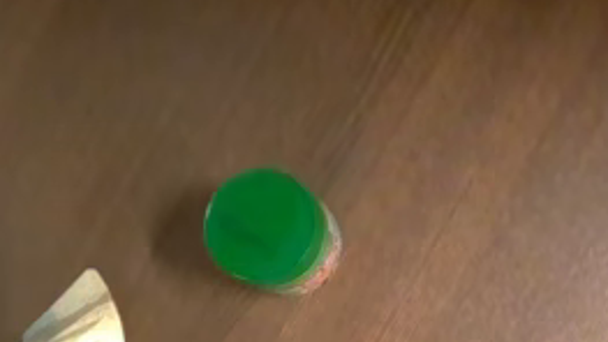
the surface at (357, 33)–the surface at (514, 181) distance (cm):
14.4
the surface at (597, 257)–the surface at (486, 155) distance (cm):
8.7
the surface at (454, 86)–the surface at (290, 248) distance (cm):
16.6
the surface at (597, 257) observed depth (cm):
46.1
the surface at (486, 155) depth (from camera) (cm):
49.0
viewer distance to the surface at (357, 33) (cm):
53.0
depth at the surface at (514, 181) (cm):
48.2
